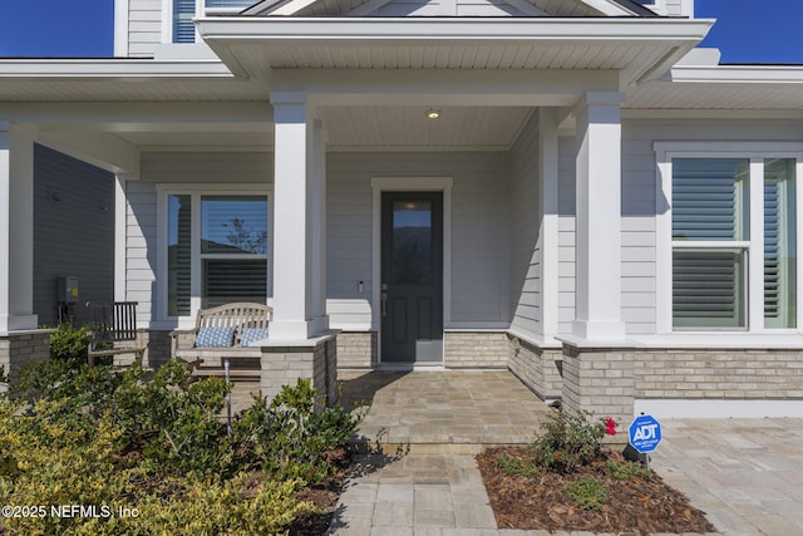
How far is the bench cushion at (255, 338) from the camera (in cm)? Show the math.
Edge pixels: (240, 337), (267, 337)
Actual span ≈ 29.8 cm
Apparent span = 267 - 240 = 27 px
Focal length ≈ 460 px
Depth = focal length × actual span / apparent span = 460 × 29.8 / 27 = 507.7 cm
